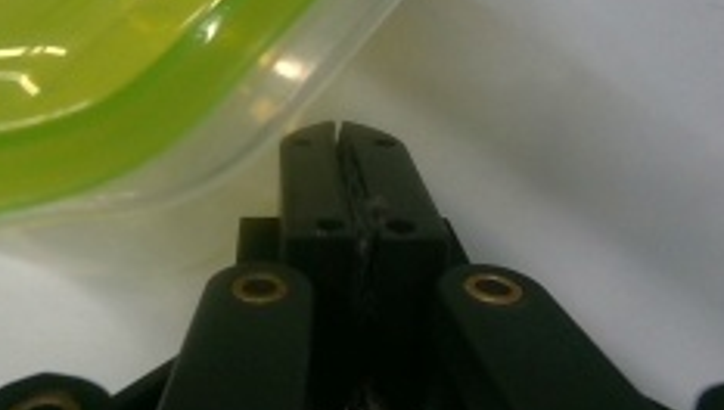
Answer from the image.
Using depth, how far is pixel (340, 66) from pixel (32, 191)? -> 5.8 cm.
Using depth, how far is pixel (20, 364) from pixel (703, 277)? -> 11.7 cm.
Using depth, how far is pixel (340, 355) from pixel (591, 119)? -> 7.7 cm.
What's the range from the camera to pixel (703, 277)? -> 12.3 cm.
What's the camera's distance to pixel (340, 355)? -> 8.2 cm.
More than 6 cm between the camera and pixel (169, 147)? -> Yes.
